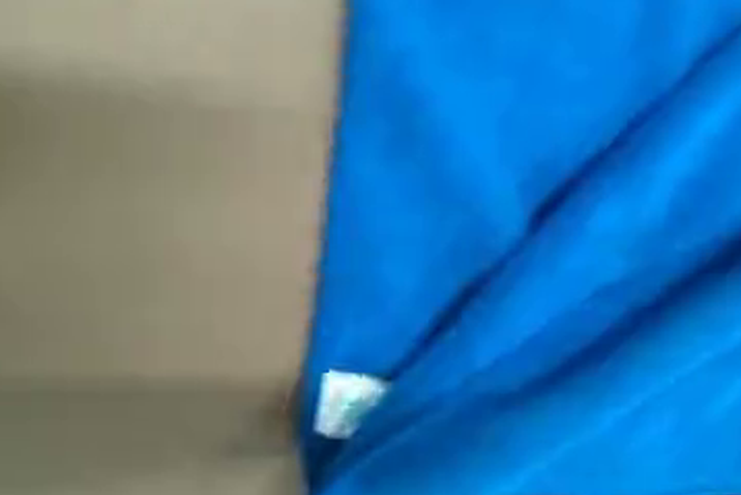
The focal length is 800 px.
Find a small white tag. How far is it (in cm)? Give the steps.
Position in the image: (348, 402)
Edges: (315, 400), (372, 411)
Size in the image = sqrt((372 - 315)^2 + (411 - 400)^2) = 58 px
Real size: about 1.9 cm
Distance = focal length * real size / size in the image = 800 * 1.9 / 58 = 26.2 cm
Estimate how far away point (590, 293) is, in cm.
28.1
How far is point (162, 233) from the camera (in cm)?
22.6
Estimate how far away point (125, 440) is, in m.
0.248
